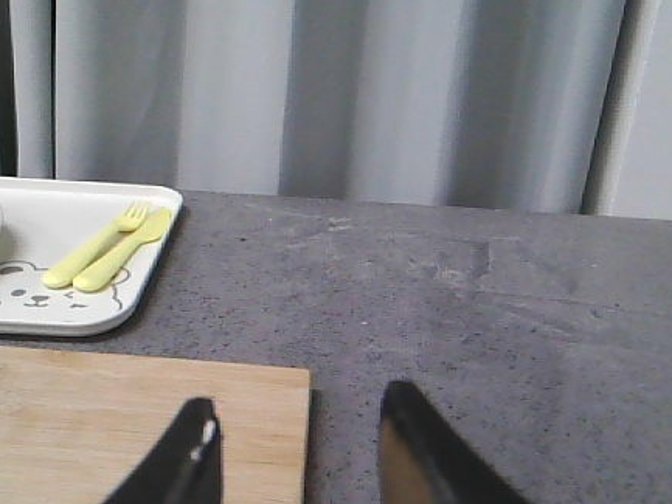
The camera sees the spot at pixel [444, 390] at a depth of 18.1in.
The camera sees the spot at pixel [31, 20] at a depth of 27.1in.
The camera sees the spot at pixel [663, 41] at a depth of 27.0in.
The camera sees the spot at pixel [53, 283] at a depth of 20.9in.
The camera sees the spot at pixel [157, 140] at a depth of 30.4in.
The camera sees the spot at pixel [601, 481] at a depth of 15.6in.
